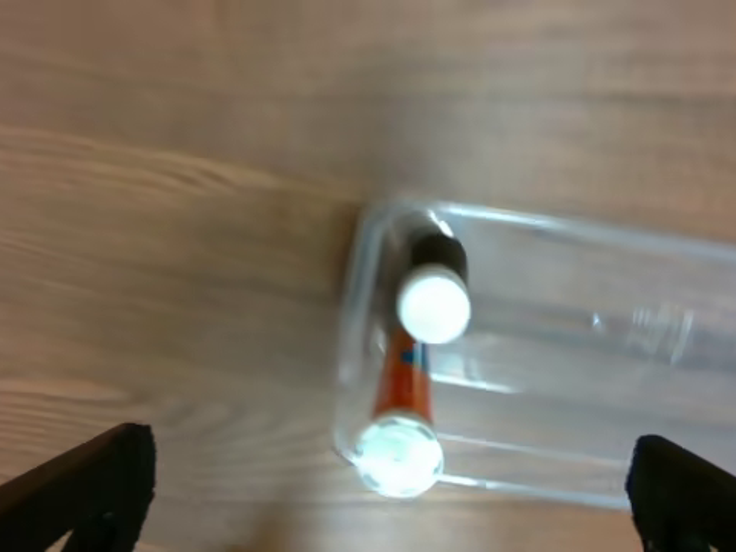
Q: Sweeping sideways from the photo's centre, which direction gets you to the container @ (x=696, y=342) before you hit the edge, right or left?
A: Right
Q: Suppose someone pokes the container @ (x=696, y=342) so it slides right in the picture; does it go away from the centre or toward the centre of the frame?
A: Away from the centre
